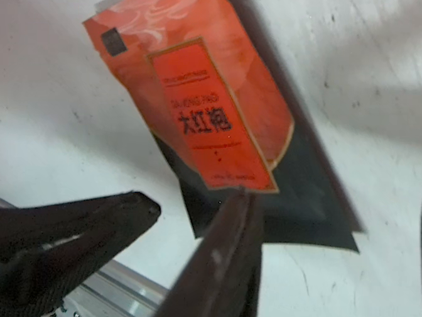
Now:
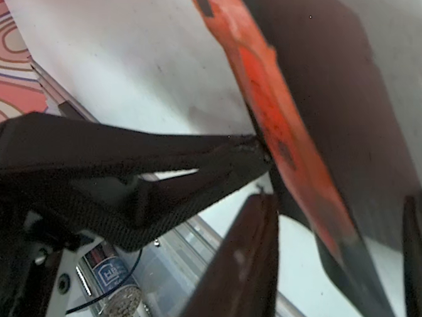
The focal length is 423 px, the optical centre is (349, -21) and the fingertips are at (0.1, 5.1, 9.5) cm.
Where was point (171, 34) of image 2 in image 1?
[86, 77]
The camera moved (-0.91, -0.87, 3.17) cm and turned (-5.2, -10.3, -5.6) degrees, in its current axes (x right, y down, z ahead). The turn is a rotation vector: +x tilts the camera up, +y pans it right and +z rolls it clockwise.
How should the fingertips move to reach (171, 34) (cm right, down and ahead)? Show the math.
Match in image 1: (86, 77)
Lens distortion: small, but non-square pixels can throw off triangulation
Depth by eye ~ 17.2 cm
Right of the camera = (x - centre x) * depth / focal length = (171 - 349) * 17.2 / 423 = -7.2 cm
Down from the camera = (y - centre y) * depth / focal length = (34 - (-21)) * 17.2 / 423 = 2.2 cm
From the fingertips = (right, down, depth) - fingertips = (-7.2, 2.2, 17.2) - (0.1, 5.1, 9.5) = (-7.3, -2.9, 7.7) cm
Would closing now pinch that exact spot? no
